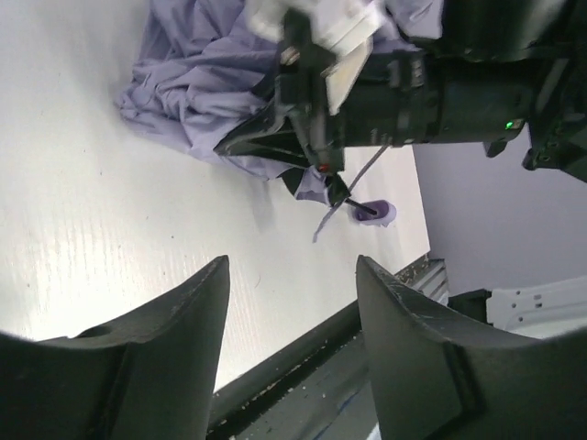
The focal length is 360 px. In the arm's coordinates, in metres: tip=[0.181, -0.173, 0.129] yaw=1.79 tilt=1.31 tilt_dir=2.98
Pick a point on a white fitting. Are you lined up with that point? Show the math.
White fitting: pixel (316, 23)
Going straight down, the gripper lands at: (125, 275)
Offset right in the image ≈ -0.016 m (as if seen from straight overhead; perspective puts the point's pixel right of the landing spot)
Offset up in the image ≈ 0.090 m
Image right, in the arm's axes = (cos(yaw), sin(yaw)) = (cos(1.79), sin(1.79)) = (-0.217, 0.976)
Image up, in the arm's axes = (-sin(yaw), cos(yaw)) = (-0.976, -0.217)
Move = offset right × image right + offset up × image up = -0.016 × (-0.217, 0.976) + 0.090 × (-0.976, -0.217) = (-0.084, -0.035) m
Goal = tip + move = (0.181, -0.173) + (-0.084, -0.035) = (0.097, -0.208) m
Distance to move = √((-0.084)² + (-0.035)²) = 0.091 m
Lined up (within 0.02 m)? 0.091 ≥ 0.02, so no
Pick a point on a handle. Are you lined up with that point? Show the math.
Handle: pixel (374, 212)
Going straight down, the gripper lands at: (125, 275)
Offset right in the image ≈ 0.307 m
Offset up in the image ≈ 0.096 m
Image right, in the arm's axes = (cos(yaw), sin(yaw)) = (cos(1.79), sin(1.79)) = (-0.217, 0.976)
Image up, in the arm's axes = (-sin(yaw), cos(yaw)) = (-0.976, -0.217)
Move = offset right × image right + offset up × image up = 0.307 × (-0.217, 0.976) + 0.096 × (-0.976, -0.217) = (-0.160, 0.279) m
Goal = tip + move = (0.181, -0.173) + (-0.160, 0.279) = (0.021, 0.106) m
Distance to move = √((-0.160)² + 0.279²) = 0.322 m
Lined up (within 0.02 m)? 0.322 ≥ 0.02, so no
